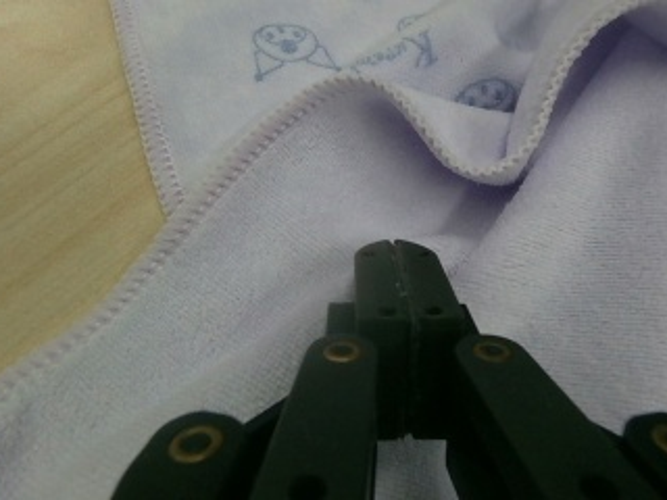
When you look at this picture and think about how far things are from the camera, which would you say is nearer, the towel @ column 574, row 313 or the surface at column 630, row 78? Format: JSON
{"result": "towel @ column 574, row 313"}
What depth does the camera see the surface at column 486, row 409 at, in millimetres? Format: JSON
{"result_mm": 58}
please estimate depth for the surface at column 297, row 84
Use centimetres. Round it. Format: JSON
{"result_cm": 14}
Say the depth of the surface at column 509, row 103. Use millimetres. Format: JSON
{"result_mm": 149}
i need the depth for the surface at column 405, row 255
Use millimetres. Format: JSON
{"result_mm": 93}
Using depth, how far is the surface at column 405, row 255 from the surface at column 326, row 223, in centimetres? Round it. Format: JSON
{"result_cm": 2}
